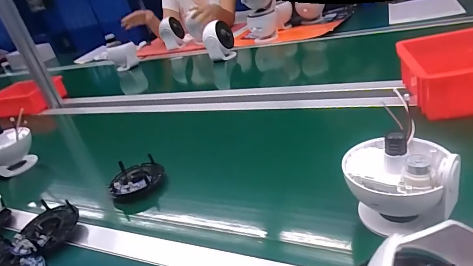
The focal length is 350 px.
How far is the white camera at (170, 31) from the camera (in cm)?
151.8
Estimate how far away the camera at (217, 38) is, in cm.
123.6
